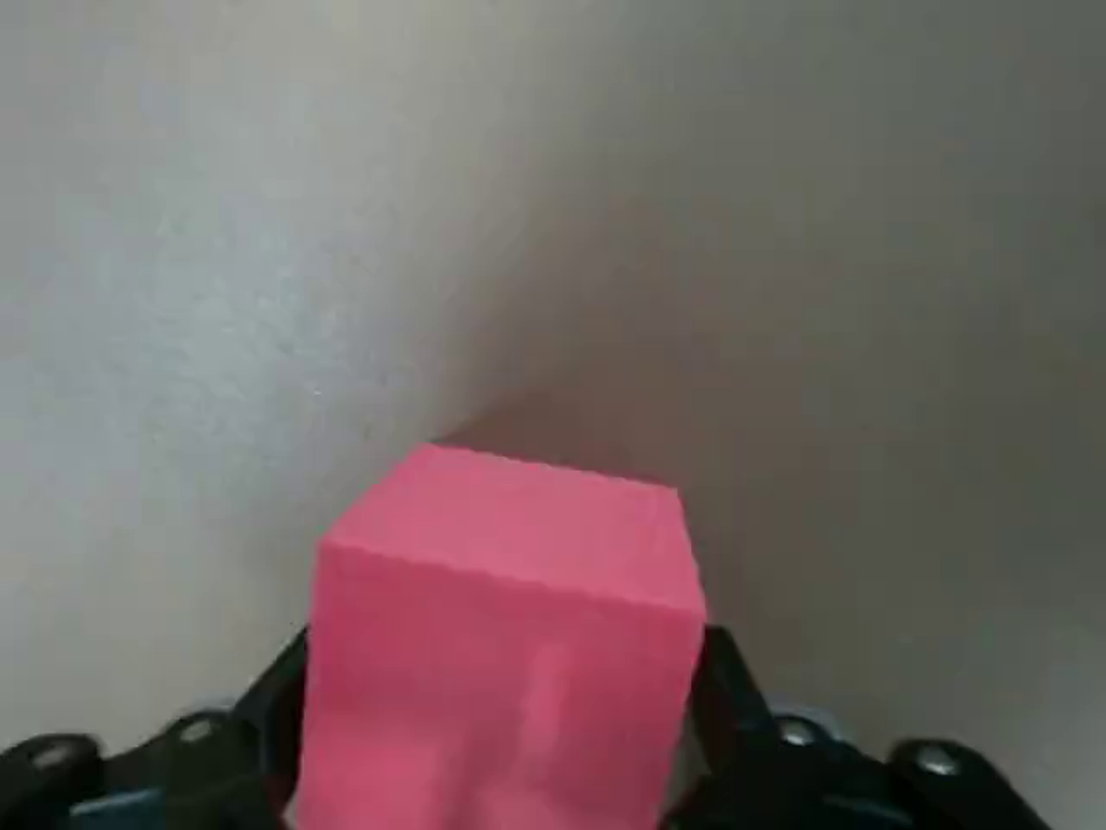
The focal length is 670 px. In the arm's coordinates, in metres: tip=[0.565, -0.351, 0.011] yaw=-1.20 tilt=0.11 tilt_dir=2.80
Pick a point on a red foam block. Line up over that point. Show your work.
Red foam block: pixel (508, 618)
Where the gripper would land: (520, 642)
Offset right in the picture ~ 0.005 m
Offset up in the picture ~ 0.028 m
Picture right, in the arm's axes = (cos(yaw), sin(yaw)) = (cos(-1.20), sin(-1.20)) = (0.362, -0.932)
Picture up, in the arm's axes = (-sin(yaw), cos(yaw)) = (0.932, 0.362)
Move = offset right * picture right + offset up * picture up = 0.005 * (0.362, -0.932) + 0.028 * (0.932, 0.362) = (0.028, 0.005) m
Target = tip + move = (0.565, -0.351) + (0.028, 0.005) = (0.593, -0.346) m
Distance to move = sqrt(0.028**2 + 0.005**2) = 0.028 m
Lined up already (within 0.02 m)? 0.028 >= 0.02, so no
